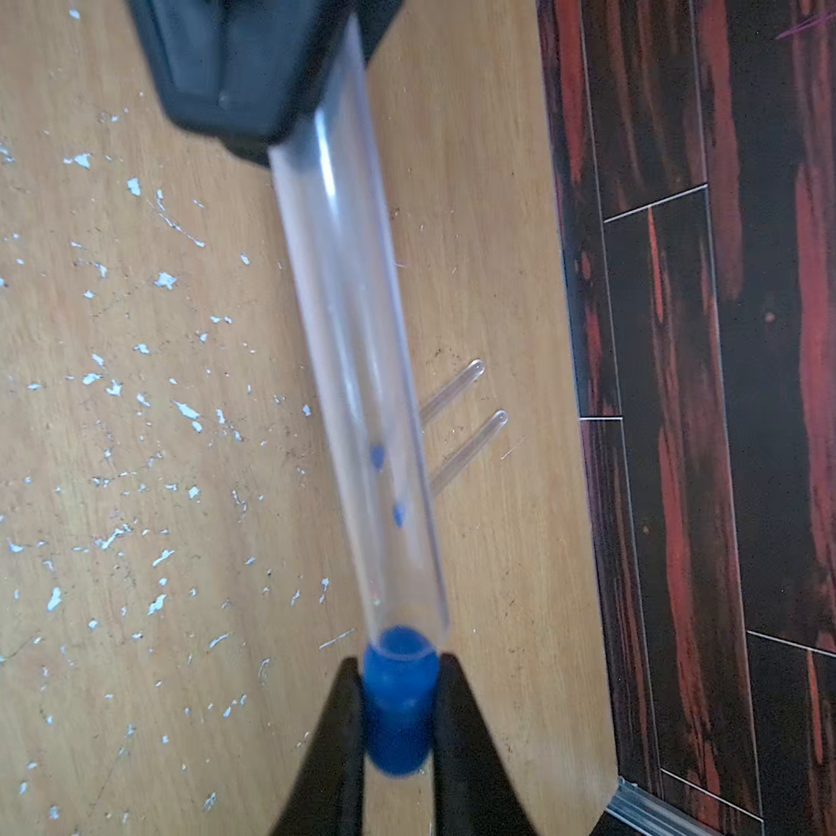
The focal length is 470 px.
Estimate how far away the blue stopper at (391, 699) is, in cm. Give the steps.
True size ≈ 1.2 cm
Edge pixels: (365, 697), (432, 704)
Apparent size = sqrt((432 - 365)^2 + (704 - 697)^2) = 67 px
Depth = focal length * true size / apparent size = 470 * 1.2 / 67 = 8.4 cm
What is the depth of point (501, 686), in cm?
47.9
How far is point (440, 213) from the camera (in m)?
0.444
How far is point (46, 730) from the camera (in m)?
0.236
